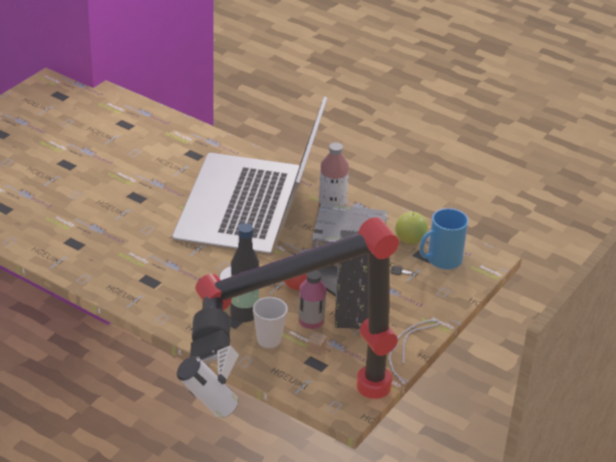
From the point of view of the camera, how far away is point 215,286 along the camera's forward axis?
9.028 feet

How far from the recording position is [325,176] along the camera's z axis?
10.593 ft

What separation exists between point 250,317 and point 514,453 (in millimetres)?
728

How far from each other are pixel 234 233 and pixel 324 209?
0.214 m

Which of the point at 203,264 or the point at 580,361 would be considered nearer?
the point at 580,361

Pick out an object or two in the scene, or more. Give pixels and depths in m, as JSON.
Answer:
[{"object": "cup", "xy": [269, 320], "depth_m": 2.856}, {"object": "cube", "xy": [317, 344], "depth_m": 2.888}]

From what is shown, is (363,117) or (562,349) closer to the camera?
(562,349)

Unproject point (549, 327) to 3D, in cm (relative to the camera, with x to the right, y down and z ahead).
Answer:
(40.1, 16.1, 233.8)

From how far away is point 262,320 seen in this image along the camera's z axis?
112.64 inches

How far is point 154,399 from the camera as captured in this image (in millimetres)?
3950

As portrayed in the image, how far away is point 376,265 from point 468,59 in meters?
3.011

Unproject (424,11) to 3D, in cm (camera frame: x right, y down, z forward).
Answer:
(48.0, -90.2, 576.6)

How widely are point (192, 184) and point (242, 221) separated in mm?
201

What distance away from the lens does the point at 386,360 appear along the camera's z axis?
9.112 feet

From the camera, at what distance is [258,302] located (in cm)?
289.8

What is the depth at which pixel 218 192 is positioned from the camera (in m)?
3.312

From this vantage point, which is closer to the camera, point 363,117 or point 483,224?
point 483,224

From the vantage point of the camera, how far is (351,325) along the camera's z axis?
9.733ft
